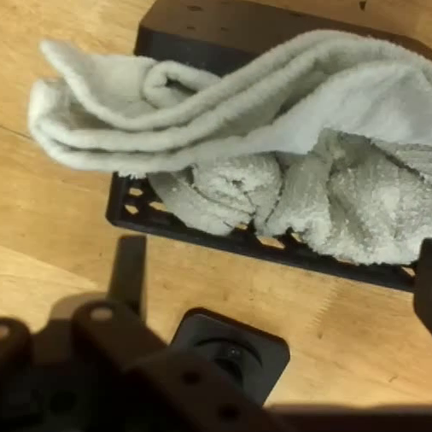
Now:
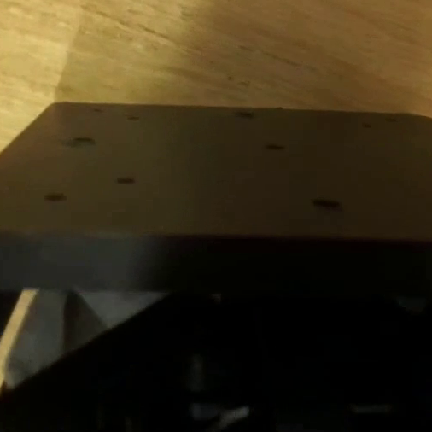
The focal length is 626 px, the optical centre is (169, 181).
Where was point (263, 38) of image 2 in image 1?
out of view
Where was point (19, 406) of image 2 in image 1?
on the gripper
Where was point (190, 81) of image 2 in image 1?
out of view
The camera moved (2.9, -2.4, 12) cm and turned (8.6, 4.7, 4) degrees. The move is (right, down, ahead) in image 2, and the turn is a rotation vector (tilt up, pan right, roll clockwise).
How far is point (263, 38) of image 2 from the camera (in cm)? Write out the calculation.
Match in image 1: out of view, so can't triangulate
Estimated depth ≈ 22.3 cm
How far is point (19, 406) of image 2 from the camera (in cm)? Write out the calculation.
Match in image 1: it moves with the camera, so can't triangulate
Estimated depth ≈ 9.3 cm
